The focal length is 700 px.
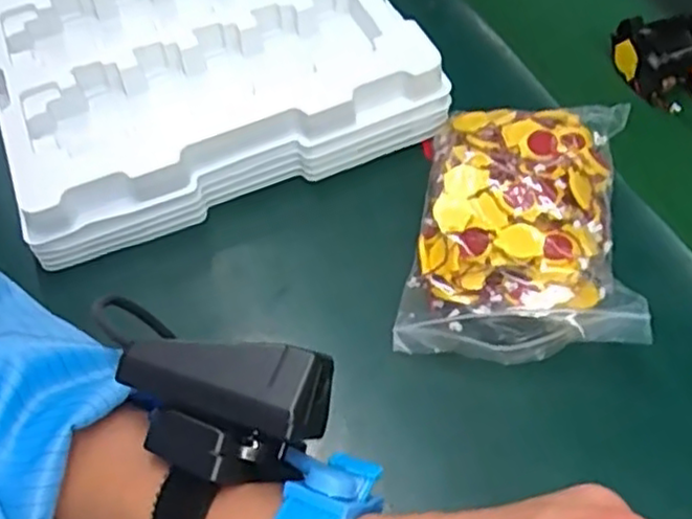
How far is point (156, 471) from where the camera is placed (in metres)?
0.239

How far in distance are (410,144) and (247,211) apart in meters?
0.106

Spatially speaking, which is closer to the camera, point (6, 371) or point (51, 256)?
point (6, 371)

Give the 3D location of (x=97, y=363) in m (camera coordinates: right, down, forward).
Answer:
(-0.104, 0.043, 0.290)

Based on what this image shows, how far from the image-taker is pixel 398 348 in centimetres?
34.2

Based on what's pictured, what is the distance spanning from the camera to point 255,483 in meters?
0.235

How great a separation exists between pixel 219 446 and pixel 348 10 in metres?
0.309

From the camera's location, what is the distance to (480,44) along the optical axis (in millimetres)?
475

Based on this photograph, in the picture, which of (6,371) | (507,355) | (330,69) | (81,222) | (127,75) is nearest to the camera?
(6,371)

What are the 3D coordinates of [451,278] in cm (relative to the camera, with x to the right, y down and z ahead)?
(5.2, 0.9, 35.3)

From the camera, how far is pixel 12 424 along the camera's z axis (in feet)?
0.845

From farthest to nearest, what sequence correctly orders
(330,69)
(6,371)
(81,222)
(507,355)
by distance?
(330,69)
(81,222)
(507,355)
(6,371)

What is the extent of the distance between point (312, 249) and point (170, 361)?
6.24 inches

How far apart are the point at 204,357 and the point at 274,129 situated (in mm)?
181

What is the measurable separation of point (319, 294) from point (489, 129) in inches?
5.28

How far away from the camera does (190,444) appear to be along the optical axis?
0.740 feet

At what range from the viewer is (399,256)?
36.5 centimetres

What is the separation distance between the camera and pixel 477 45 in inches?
18.78

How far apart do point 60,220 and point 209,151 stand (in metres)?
0.086

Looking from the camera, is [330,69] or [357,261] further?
[330,69]

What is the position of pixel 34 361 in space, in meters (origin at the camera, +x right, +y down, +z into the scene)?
(-0.121, 0.039, 0.267)

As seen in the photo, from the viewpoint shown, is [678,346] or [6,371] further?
[678,346]

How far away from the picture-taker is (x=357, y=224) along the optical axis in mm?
389
